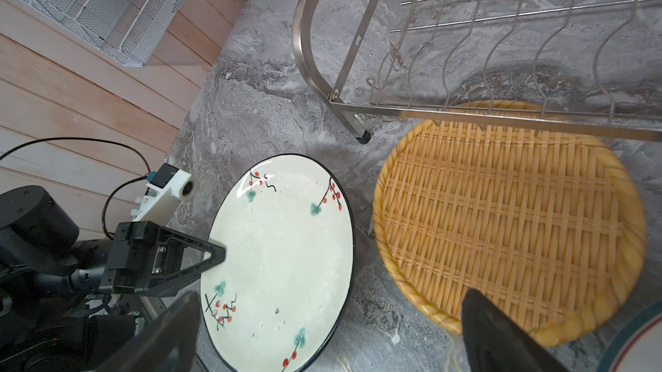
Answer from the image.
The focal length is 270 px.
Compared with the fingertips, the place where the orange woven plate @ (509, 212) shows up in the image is higher.
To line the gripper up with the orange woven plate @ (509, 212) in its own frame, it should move 14.1 centimetres to the right and 4.4 centimetres down.
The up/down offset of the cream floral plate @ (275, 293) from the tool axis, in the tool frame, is 16.5 centimetres down.
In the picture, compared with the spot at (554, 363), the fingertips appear higher.
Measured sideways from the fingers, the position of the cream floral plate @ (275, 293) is 5.5 centimetres to the left.
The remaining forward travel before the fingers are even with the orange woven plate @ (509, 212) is 10.2 centimetres.
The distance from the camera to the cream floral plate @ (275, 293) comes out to 28.4 centimetres.
